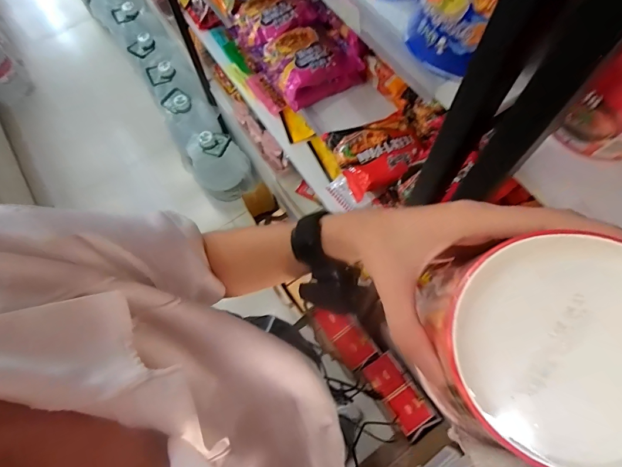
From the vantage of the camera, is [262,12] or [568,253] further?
[262,12]

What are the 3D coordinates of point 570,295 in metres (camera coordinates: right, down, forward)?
(0.122, 0.029, 0.174)

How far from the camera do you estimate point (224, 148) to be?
1.531 m

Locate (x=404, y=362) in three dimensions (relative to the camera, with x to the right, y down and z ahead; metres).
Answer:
(0.322, 0.443, 1.277)

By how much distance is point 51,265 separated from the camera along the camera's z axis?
0.234m

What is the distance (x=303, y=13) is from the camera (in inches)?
29.98

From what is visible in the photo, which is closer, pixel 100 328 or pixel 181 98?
pixel 100 328

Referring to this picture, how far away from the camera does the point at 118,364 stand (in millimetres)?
221

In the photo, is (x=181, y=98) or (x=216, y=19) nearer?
(x=216, y=19)

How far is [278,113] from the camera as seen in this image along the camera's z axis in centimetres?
113.1

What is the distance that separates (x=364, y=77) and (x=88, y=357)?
2.359 feet

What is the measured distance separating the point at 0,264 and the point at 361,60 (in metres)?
0.698

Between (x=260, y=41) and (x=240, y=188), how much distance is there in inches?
40.49

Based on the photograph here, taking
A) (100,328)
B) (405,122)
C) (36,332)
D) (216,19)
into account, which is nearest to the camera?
(36,332)

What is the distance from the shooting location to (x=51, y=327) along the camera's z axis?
0.212 metres

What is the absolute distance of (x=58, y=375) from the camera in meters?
0.199

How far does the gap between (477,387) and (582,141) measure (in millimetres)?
275

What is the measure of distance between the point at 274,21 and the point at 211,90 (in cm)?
100.0

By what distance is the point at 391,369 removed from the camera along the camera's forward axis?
128.4cm

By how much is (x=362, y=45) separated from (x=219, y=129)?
3.505ft

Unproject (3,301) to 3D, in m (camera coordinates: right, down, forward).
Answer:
(-0.172, 0.038, 0.207)

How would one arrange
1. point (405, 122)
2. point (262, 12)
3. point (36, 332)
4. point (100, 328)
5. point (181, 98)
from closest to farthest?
point (36, 332) → point (100, 328) → point (405, 122) → point (262, 12) → point (181, 98)

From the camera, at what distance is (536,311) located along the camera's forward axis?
178mm
